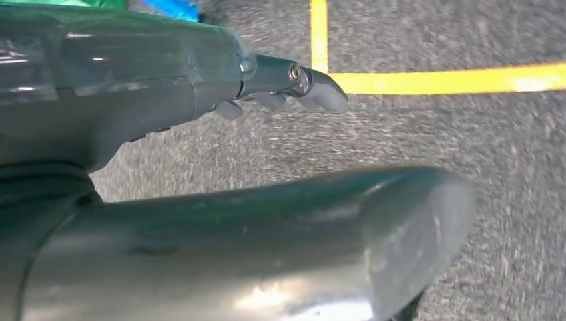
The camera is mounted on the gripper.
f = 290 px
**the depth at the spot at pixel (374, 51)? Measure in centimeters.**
46.6 centimeters

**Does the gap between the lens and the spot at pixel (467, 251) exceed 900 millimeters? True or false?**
false

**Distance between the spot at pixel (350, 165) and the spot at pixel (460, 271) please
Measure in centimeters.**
22.6 centimeters

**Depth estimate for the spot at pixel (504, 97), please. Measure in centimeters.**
41.3 centimeters

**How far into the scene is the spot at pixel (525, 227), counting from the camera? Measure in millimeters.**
404 millimeters

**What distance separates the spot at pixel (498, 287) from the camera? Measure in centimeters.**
41.3 centimeters

